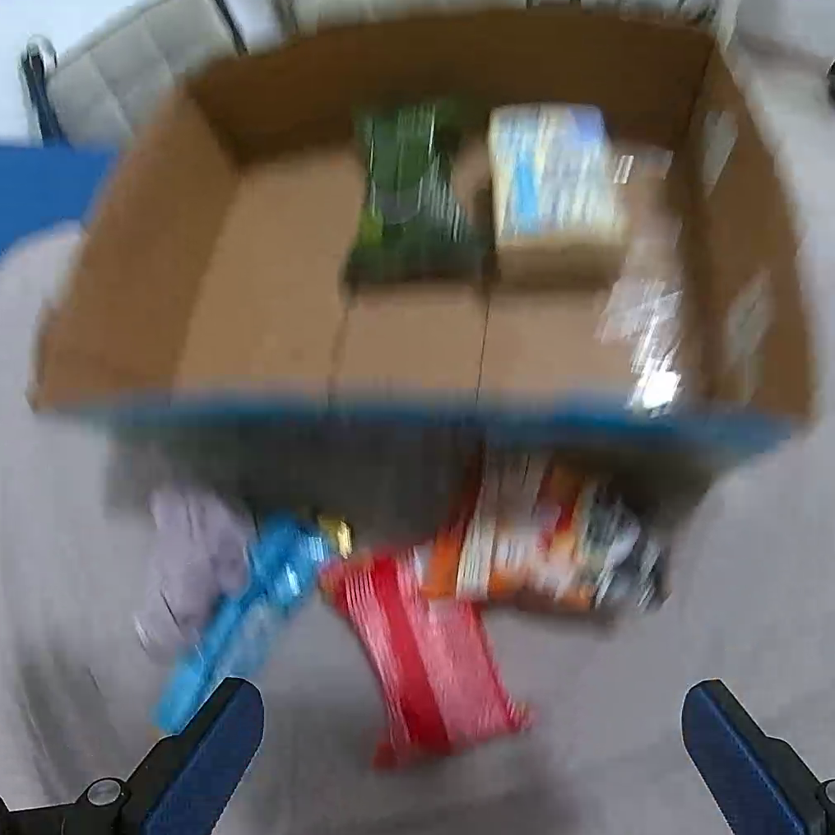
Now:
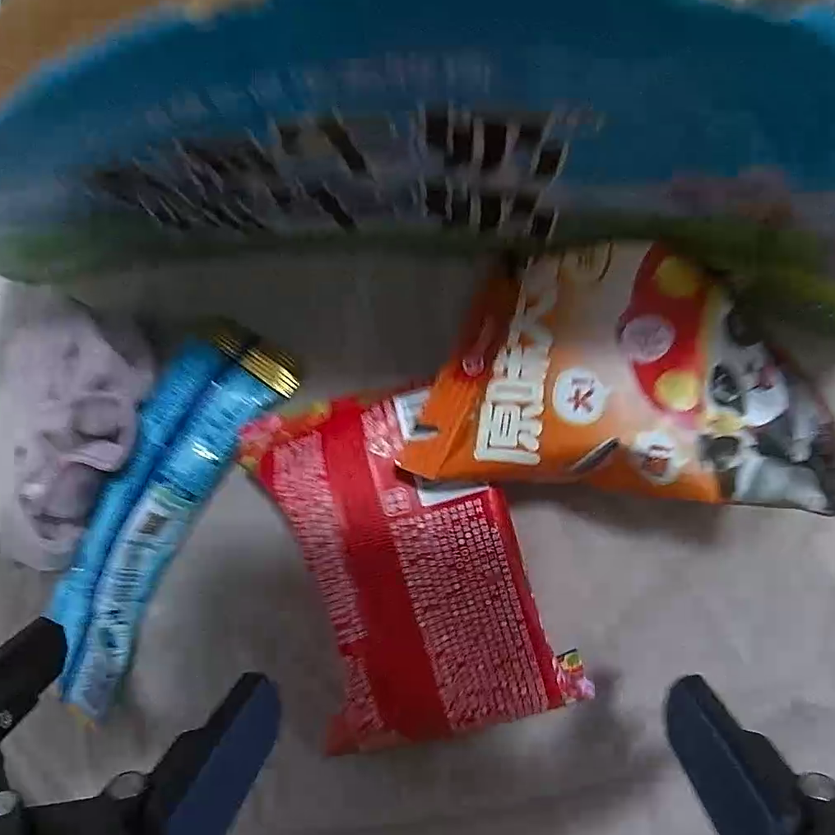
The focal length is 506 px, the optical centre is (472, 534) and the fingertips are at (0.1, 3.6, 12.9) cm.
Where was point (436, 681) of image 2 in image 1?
[441, 715]
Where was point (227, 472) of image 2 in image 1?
[310, 595]
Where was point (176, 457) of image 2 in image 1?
[278, 584]
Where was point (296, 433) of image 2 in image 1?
[354, 568]
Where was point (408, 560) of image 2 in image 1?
[423, 644]
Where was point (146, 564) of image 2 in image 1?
[254, 652]
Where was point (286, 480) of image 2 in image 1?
[349, 596]
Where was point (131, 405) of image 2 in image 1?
[245, 550]
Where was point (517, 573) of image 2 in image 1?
[485, 652]
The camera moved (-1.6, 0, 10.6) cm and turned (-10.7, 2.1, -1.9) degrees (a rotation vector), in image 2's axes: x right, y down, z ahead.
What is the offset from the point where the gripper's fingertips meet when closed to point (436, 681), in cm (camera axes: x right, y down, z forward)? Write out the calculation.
Match in image 1: (441, 715)
Lens distortion: too large to triangulate
Estimated depth: about 14.3 cm
Right of the camera: about -1.1 cm
Down from the camera: about 4.3 cm
Offset = (right, down, depth) - fingertips = (-1.1, 4.3, 14.3) - (0.1, 3.6, 12.9) = (-1.2, 0.7, 1.4) cm
Between the fingers? maybe
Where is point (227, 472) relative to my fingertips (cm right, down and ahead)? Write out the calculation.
Match in image 1: (310, 595)
Lens distortion: too large to triangulate
Estimated depth: about 15.4 cm
Right of the camera: about -8.2 cm
Down from the camera: about -2.0 cm
Offset = (right, down, depth) - fingertips = (-8.2, -2.0, 15.4) - (0.1, 3.6, 12.9) = (-8.3, -5.6, 2.5) cm
Between the fingers? no
